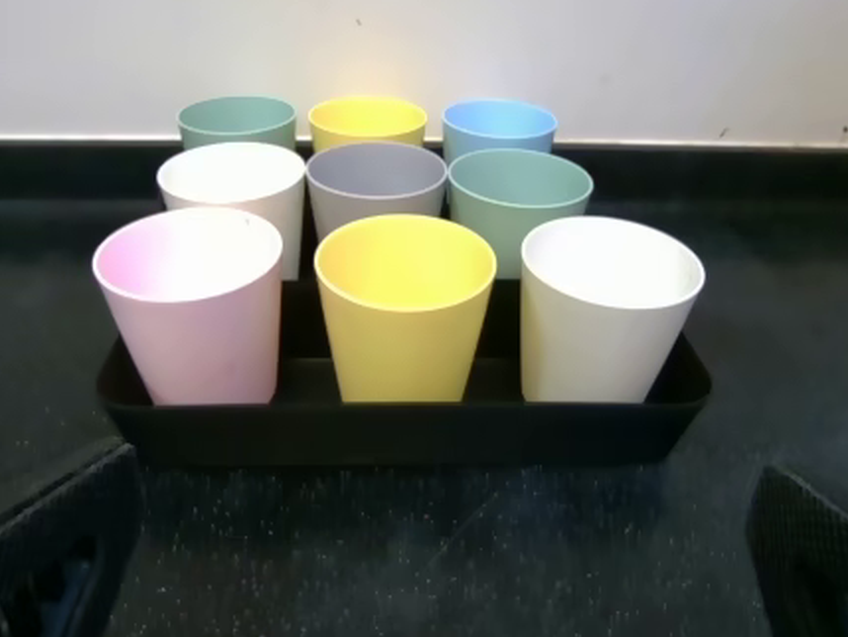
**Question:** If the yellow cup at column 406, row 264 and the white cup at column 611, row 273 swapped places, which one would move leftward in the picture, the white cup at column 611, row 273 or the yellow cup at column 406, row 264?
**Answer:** the white cup

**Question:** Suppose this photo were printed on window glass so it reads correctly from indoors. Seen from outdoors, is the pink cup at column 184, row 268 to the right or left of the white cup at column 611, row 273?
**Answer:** right

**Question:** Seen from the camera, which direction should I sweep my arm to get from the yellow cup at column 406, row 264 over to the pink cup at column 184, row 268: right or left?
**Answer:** left

